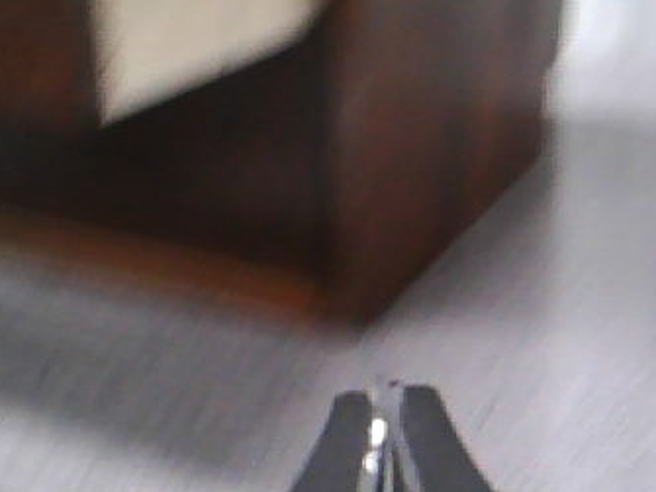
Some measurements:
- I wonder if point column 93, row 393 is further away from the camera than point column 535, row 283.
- no
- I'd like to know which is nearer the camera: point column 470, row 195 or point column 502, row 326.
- point column 502, row 326
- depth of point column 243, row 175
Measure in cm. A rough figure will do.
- 36cm
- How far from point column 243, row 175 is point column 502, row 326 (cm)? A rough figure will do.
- 12cm
